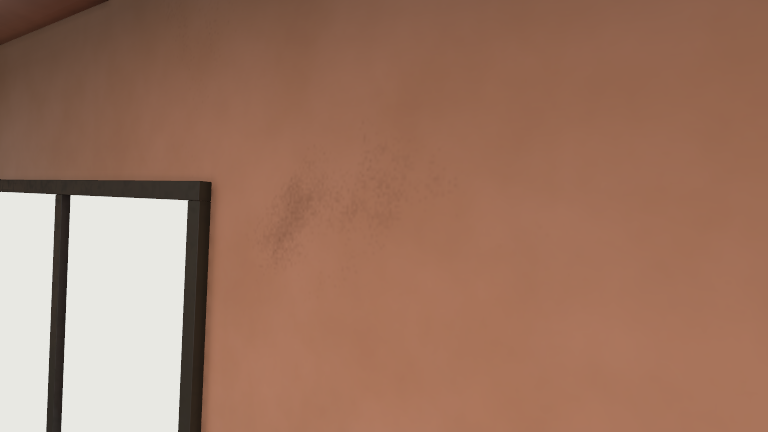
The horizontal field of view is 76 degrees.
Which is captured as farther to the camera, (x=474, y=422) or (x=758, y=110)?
(x=474, y=422)

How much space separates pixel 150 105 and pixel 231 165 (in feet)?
1.102

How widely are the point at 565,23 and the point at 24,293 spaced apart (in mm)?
1692

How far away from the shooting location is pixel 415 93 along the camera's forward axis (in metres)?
0.730

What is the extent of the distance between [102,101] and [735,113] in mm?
1349

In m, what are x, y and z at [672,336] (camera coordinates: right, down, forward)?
(0.315, 0.132, 0.536)

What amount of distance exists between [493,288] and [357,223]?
0.807ft

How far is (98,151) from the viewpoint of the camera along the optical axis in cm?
128.1

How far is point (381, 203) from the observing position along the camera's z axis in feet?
2.498

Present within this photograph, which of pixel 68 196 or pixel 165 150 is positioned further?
pixel 68 196

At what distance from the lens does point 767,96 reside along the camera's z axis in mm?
493

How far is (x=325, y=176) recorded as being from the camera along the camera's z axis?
828 millimetres

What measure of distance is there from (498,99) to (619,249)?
0.802ft

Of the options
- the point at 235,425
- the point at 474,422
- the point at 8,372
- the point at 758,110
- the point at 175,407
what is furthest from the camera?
the point at 8,372

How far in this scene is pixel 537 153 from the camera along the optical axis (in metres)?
0.624

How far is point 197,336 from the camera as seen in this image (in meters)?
0.993

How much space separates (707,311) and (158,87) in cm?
112.3

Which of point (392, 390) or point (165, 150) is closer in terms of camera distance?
point (392, 390)

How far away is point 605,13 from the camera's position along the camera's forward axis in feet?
1.906

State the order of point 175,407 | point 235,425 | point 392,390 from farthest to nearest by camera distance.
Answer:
1. point 175,407
2. point 235,425
3. point 392,390

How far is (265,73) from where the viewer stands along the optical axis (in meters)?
0.918

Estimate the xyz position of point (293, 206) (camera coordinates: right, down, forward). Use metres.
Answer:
(-0.161, -0.017, 0.870)

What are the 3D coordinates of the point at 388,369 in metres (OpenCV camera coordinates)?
(0.007, 0.234, 0.748)
